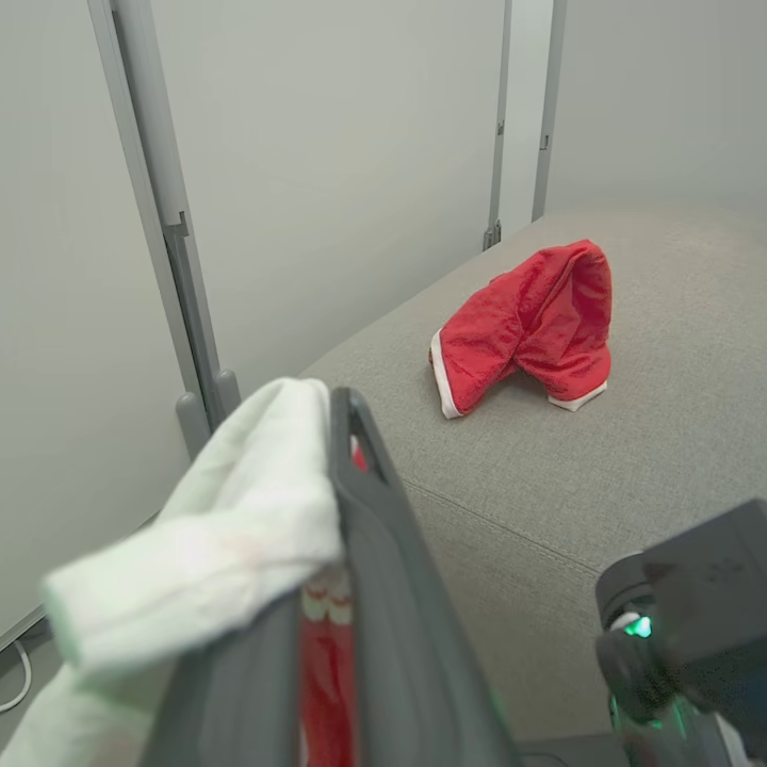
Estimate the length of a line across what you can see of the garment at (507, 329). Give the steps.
Actual size ≈ 16.4 cm
Opposite edges: (433, 334), (609, 323)
Apparent size = √((609 − 433)² + (334 − 323)²) = 176 px
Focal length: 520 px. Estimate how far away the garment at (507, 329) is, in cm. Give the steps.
Distance from the camera = focal length × actual size ÷ apparent size = 520 × 16.4 ÷ 176 = 48.5 cm
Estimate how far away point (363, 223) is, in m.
1.044
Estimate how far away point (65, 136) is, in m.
0.565
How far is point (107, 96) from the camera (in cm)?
59.0
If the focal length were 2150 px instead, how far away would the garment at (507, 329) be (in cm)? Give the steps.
Distance from the camera = focal length × actual size ÷ apparent size = 2150 × 16.4 ÷ 176 = 200.3 cm
